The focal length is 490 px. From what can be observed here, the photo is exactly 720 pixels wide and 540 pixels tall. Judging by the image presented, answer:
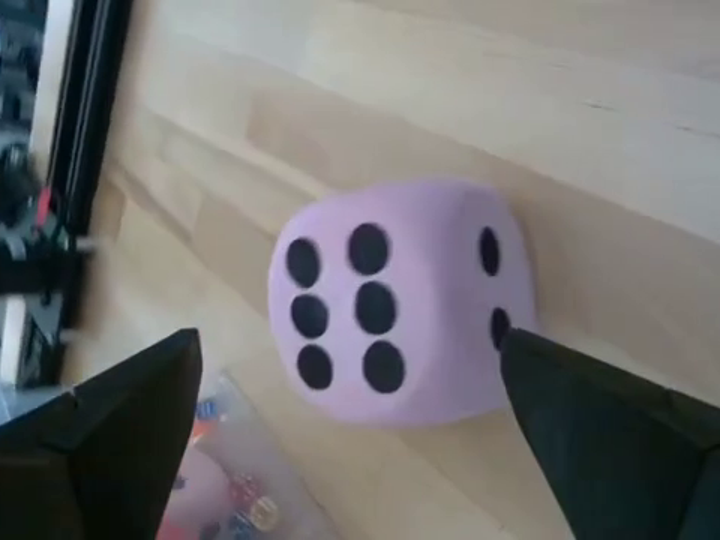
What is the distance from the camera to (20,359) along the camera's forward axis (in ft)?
1.79

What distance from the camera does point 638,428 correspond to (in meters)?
0.07

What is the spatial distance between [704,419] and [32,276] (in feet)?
1.70

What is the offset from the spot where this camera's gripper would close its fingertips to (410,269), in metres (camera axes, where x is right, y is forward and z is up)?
(0.015, 0.042, 0.018)

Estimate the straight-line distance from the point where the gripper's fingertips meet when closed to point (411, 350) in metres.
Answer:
0.05

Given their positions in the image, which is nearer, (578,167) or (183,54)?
(578,167)

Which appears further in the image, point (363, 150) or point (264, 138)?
point (264, 138)

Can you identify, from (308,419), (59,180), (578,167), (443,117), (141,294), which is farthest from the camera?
(59,180)

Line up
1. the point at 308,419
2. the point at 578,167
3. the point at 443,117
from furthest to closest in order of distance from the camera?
the point at 308,419 > the point at 443,117 > the point at 578,167

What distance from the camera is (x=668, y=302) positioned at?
0.18 m

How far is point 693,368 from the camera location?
180 mm

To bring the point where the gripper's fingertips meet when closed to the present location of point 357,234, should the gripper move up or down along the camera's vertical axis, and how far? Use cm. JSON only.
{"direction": "up", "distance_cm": 3.0}

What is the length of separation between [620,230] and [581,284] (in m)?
0.02

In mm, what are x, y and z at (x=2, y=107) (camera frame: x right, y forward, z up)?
(-1934, 2442, 882)

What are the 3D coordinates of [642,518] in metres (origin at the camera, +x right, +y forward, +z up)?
(0.040, 0.073, -0.035)

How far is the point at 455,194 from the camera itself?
0.16 meters

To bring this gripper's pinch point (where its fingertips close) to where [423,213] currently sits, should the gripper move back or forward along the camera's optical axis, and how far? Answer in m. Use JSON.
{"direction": "forward", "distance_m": 0.045}

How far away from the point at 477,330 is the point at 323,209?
0.07 m

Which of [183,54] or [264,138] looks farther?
[183,54]

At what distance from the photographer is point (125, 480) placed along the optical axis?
0.07 metres

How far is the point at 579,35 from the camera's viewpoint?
0.20 metres

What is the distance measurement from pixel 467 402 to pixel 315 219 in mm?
80

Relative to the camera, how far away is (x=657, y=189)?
0.18 meters

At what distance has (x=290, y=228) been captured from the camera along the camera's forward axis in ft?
0.60

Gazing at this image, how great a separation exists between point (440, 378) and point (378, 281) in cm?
3.5

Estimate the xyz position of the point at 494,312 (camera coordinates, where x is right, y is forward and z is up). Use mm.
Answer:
(44, 168, -14)

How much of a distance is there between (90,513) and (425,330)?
0.11 m
